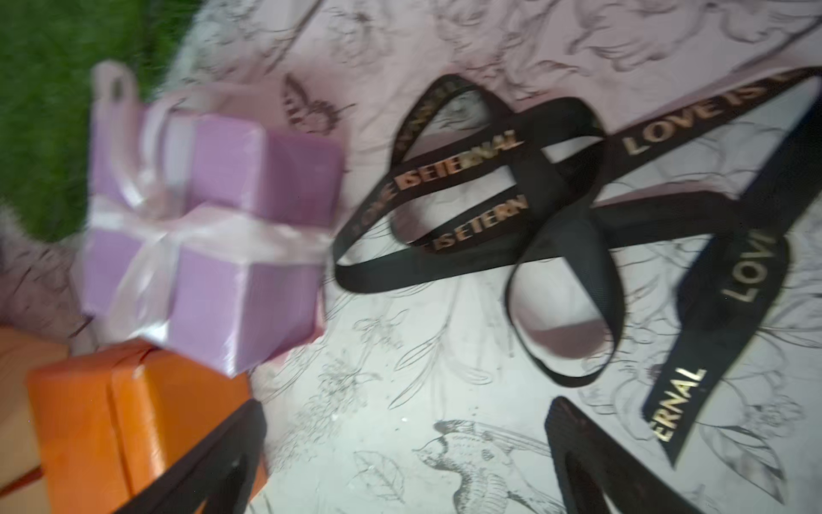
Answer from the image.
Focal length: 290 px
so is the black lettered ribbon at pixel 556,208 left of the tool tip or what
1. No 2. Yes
1
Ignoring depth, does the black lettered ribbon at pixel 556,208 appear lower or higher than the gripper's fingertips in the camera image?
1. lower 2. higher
2
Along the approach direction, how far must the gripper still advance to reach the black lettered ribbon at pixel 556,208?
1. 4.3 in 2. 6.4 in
1
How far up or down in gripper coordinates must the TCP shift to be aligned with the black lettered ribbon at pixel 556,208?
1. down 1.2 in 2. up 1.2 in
2
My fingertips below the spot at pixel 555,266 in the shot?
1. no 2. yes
2
